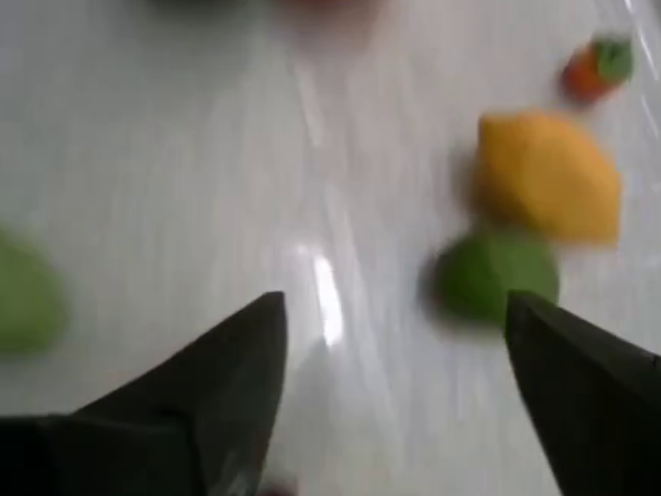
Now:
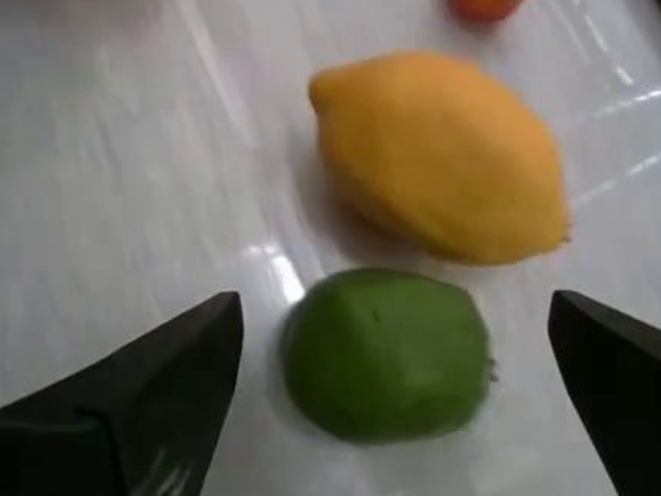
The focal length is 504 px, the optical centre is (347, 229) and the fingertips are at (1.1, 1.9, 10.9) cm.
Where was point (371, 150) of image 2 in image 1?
[515, 168]
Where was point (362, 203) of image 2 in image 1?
[500, 195]
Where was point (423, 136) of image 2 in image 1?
[547, 166]
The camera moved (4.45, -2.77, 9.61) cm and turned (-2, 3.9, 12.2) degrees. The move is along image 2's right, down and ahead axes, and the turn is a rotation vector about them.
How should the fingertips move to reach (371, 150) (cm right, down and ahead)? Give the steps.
Match in image 1: (515, 168)
Lens distortion: small
With the camera's turn undone = (515, 168) rotated by (2, -3.9, -12.2) degrees = (461, 121)
Parallax in x = 461 − 371 = 90 px
Pixels from centre = 461 − 347 = 114 px
Depth = (focal length × move right − pixels from centre × move ahead) ÷ parallax = (504 × 4.45 − 114 × 9.61) ÷ 90 = (2242.8 − 1095.54) ÷ 90 = 1147.26 ÷ 90 = 12.7 cm
Right of the camera = (x − centre x) × depth ÷ focal length = (371 − 347) × 12.7 ÷ 504 = 0.6 cm
Down from the camera = (y − centre y) × depth ÷ focal length = (150 − 229) × 12.7 ÷ 504 = -2.0 cm
Offset = (right, down, depth) − fingertips = (0.6, -2.0, 12.7) − (1.1, 1.9, 10.9) = (-0.5, -3.9, 1.8) cm
Is that point where the fingertips would close? no
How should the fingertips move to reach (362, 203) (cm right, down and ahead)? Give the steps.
Match in image 1: (500, 195)
Lens distortion: small
With the camera's turn undone = (500, 195) rotated by (2, -3.9, -12.2) degrees = (452, 151)
Parallax in x = 452 − 362 = 90 px
Pixels from centre = 452 − 347 = 105 px
Depth = (focal length × move right − pixels from centre × move ahead) ÷ parallax = (504 × 4.45 − 105 × 9.61) ÷ 90 = (2242.8 − 1009.05) ÷ 90 = 1233.75 ÷ 90 = 13.7 cm
Right of the camera = (x − centre x) × depth ÷ focal length = (362 − 347) × 13.7 ÷ 504 = 0.4 cm
Down from the camera = (y − centre y) × depth ÷ focal length = (203 − 229) × 13.7 ÷ 504 = -0.7 cm
Offset = (right, down, depth) − fingertips = (0.4, -0.7, 13.7) − (1.1, 1.9, 10.9) = (-0.7, -2.6, 2.8) cm
Is that point where the fingertips would close? no
